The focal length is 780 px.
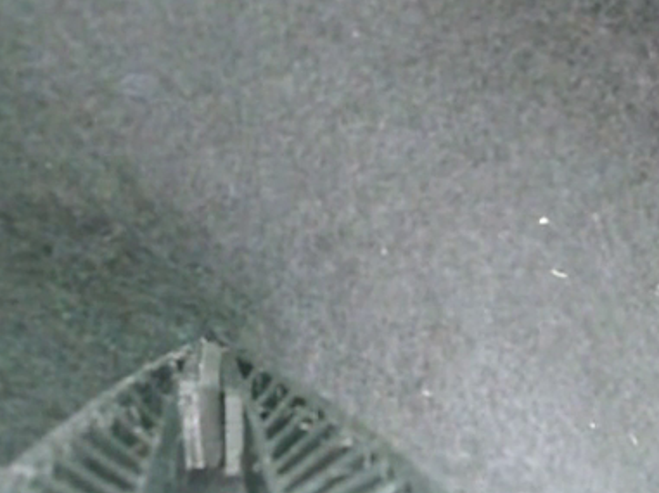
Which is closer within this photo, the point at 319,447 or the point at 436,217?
the point at 319,447

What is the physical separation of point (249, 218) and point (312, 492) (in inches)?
3.16

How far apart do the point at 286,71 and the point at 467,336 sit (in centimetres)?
7.1

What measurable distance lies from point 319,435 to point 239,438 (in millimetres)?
17

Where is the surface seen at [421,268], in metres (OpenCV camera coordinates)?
(0.020, 0.005, 0.176)

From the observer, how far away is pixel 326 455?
0.105m

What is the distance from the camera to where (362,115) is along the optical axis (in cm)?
17.4

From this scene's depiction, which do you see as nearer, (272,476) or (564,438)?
(272,476)

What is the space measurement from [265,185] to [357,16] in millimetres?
43

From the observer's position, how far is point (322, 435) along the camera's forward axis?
0.109 m

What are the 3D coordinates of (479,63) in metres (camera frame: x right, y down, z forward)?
(0.034, -0.042, 0.180)

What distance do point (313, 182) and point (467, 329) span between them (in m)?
0.048

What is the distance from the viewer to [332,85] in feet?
0.566

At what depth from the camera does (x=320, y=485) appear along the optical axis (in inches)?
3.92

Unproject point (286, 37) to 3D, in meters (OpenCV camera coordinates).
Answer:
(-0.009, -0.046, 0.170)

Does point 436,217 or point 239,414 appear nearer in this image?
point 239,414

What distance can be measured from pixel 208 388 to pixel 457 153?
84 millimetres

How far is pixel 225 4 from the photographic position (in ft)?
0.549

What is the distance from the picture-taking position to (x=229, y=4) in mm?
167

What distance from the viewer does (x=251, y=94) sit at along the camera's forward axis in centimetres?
16.9

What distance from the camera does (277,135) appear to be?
0.170 m
